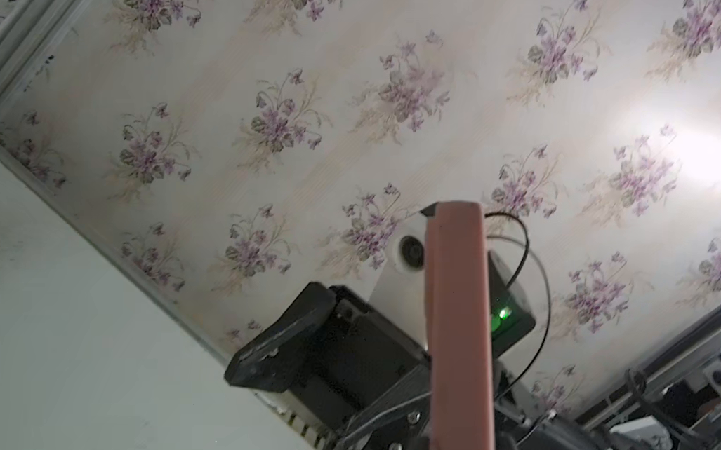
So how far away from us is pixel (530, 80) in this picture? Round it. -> The depth is 67 cm.
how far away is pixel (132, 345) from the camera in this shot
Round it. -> It's 74 cm away.
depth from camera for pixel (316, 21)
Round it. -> 71 cm or so.
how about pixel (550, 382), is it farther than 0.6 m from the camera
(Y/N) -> Y
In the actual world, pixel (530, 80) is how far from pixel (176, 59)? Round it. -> approx 53 cm
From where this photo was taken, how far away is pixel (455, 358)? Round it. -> 9 cm.
